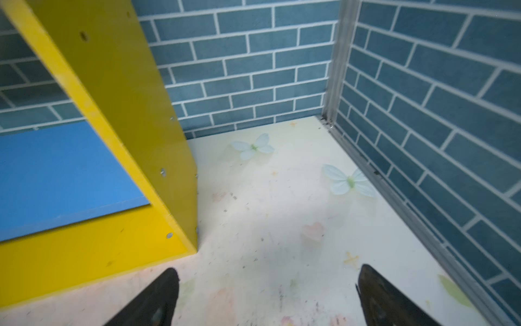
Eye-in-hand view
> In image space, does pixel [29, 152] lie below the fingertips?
No.
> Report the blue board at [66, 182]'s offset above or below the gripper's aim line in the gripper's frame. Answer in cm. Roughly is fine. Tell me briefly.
Shift 2 centimetres down.
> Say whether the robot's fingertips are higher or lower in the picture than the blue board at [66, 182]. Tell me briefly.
The robot's fingertips are lower in the picture.
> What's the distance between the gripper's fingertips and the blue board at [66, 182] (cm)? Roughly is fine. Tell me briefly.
Distance is 27 centimetres.
